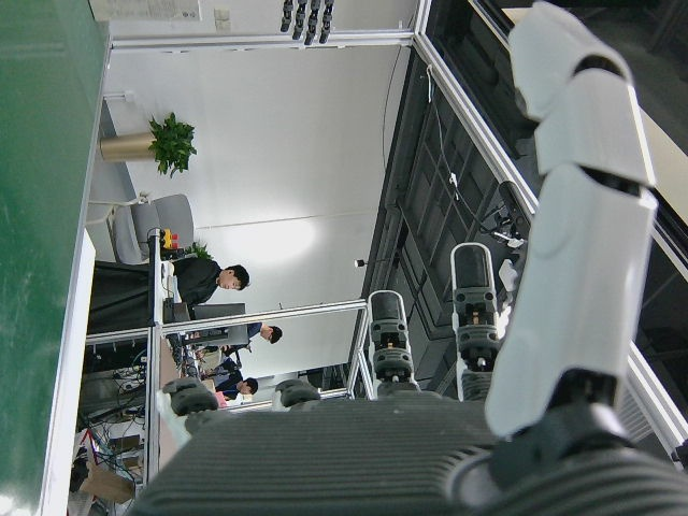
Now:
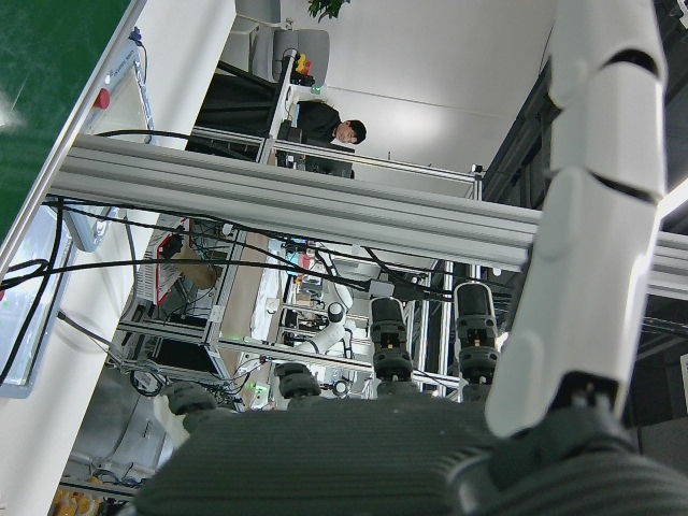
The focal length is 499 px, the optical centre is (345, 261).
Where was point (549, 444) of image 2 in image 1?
on the gripper
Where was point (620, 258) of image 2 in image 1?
moved
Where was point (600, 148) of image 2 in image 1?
moved
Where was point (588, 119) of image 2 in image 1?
moved
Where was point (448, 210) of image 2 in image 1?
out of view
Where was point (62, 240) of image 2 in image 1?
out of view
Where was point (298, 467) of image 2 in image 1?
on the gripper
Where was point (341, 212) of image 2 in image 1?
out of view
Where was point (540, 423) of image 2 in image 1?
on the gripper
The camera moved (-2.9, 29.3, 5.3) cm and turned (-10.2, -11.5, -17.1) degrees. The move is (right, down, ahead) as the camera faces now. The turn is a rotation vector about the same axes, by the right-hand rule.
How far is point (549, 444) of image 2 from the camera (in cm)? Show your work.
Match in image 1: it moves with the camera, so can't triangulate
Estimated depth ≈ 8.5 cm
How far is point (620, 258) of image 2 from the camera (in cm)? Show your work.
Match in image 1: it moved, so can't triangulate
Estimated depth ≈ 8.9 cm
